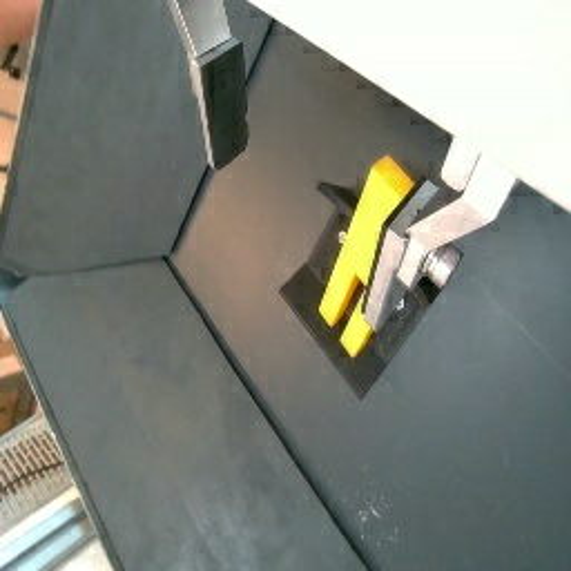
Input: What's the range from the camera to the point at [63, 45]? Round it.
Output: 38 cm
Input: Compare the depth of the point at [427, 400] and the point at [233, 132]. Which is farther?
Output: The point at [427, 400]
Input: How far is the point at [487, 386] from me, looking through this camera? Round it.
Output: 31 cm
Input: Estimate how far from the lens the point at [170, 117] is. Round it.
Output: 42 cm
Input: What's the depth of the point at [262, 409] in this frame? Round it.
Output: 45 cm
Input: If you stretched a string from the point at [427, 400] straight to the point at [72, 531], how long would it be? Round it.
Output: 43 cm
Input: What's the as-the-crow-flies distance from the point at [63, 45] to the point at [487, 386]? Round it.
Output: 51 cm
